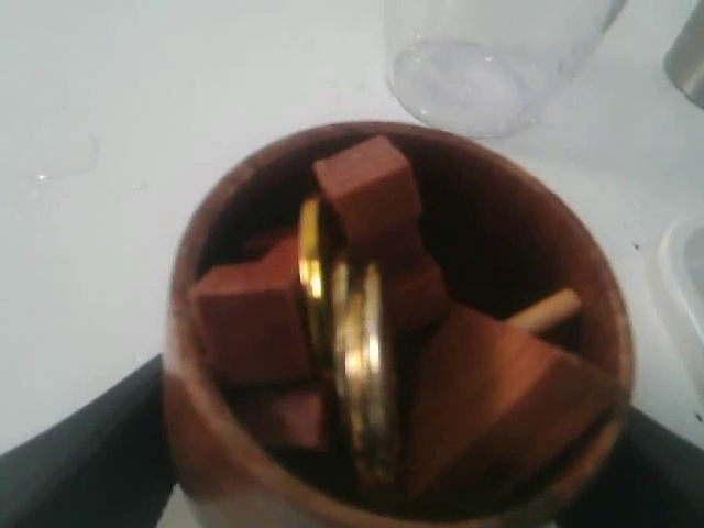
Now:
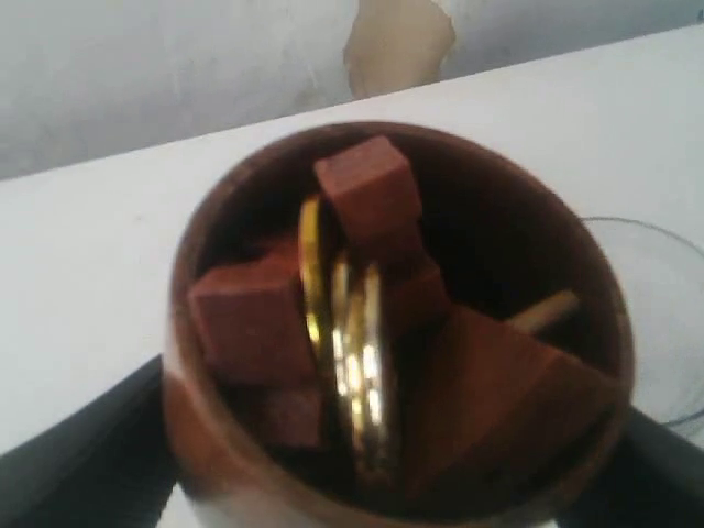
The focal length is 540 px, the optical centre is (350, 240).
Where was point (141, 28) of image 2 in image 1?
out of view
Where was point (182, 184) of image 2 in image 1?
out of view
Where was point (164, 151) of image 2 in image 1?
out of view
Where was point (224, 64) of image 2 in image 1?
out of view
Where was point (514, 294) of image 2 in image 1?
moved
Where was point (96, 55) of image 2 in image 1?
out of view
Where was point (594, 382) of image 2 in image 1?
on the gripper
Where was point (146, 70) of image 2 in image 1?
out of view
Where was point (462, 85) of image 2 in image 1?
out of view
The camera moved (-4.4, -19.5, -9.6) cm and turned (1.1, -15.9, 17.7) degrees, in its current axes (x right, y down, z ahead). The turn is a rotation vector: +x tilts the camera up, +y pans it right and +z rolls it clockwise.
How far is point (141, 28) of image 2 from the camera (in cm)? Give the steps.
Same point in image 1: out of view, so can't triangulate
Estimated depth ≈ 53.9 cm
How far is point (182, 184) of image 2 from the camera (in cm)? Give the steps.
Same point in image 1: out of view, so can't triangulate
Estimated depth ≈ 55.1 cm
